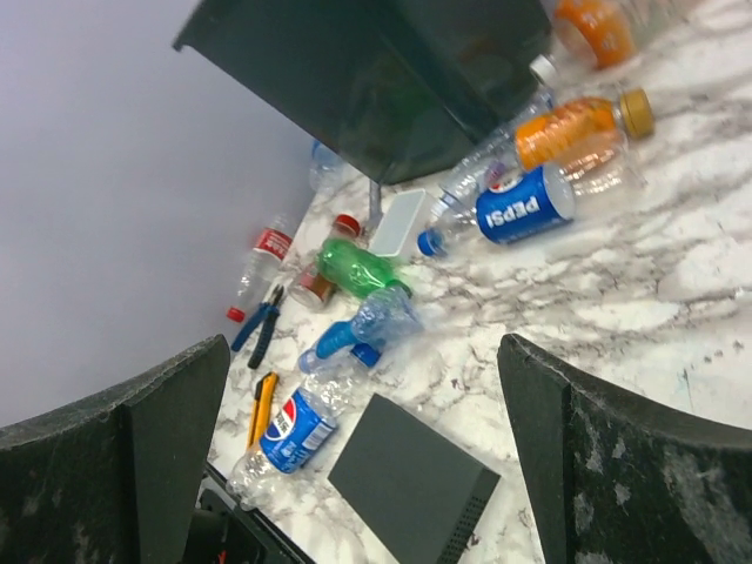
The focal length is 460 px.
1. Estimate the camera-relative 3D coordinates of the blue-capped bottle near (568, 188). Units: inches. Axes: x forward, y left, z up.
(16.4, -6.7, 3.5)
